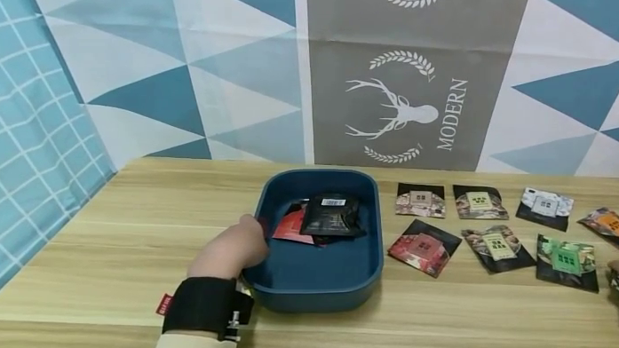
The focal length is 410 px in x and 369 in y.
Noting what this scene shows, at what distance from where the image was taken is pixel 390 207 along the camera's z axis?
646 millimetres

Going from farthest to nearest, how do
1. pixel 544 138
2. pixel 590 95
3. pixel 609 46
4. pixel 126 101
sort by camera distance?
1. pixel 126 101
2. pixel 544 138
3. pixel 590 95
4. pixel 609 46

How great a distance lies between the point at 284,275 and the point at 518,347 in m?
0.290

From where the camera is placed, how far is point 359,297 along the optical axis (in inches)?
19.76

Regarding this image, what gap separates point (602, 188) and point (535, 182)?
0.389ft

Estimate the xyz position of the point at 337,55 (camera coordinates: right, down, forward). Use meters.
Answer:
(0.043, -0.198, 0.618)

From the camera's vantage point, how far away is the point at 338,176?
0.634 meters

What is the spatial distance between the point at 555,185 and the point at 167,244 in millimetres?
628

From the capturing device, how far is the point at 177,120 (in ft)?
2.426

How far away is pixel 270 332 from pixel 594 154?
0.614 metres

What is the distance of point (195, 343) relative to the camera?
14.62 inches

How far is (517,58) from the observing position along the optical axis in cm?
56.1

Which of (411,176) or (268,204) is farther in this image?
(411,176)

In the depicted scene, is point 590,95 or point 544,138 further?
point 544,138

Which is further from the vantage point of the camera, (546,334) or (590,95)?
(590,95)

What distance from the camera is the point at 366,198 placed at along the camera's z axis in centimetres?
64.9

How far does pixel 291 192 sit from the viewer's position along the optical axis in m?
0.640

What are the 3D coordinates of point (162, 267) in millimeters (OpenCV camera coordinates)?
(-185, 133, 580)

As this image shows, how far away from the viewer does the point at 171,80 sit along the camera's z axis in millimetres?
685

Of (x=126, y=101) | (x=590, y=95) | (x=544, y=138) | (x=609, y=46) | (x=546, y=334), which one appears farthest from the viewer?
(x=126, y=101)

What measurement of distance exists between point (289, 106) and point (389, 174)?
0.221 metres

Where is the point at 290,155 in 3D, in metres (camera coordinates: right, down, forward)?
(-0.032, -0.038, 0.762)

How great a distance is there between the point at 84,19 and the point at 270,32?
255 millimetres
